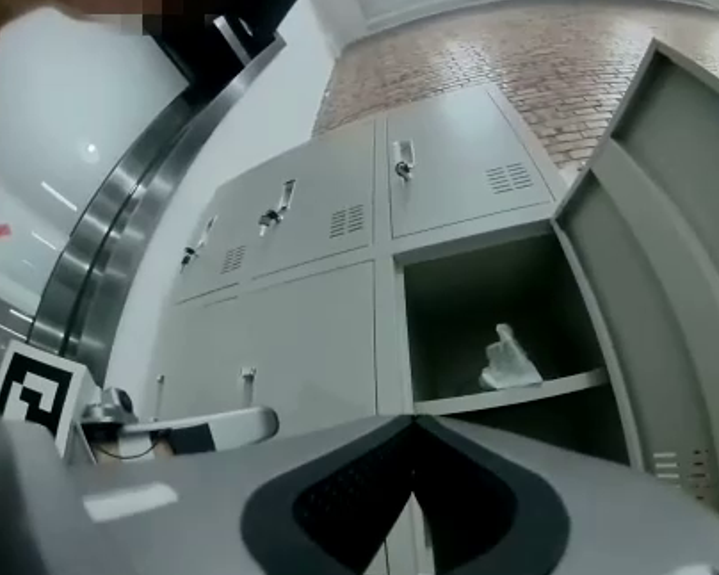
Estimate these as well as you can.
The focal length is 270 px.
The front-to-back separation from the point at 490,317 back to the point at 182,177 is 0.250m.
Straight-line distance, the point at 550,189 to the point at 493,266: 0.147m.
The point at 627,269 is at a depth of 0.182m.
The camera is separated from the point at 550,189 by 0.316m.
Of the point at 317,100 and the point at 493,266, the one nearer the lens is the point at 493,266.
From where the picture was taken, the point at 401,136 is about 0.529m away.
From the point at 182,177 to the point at 490,317 it is 0.941m.
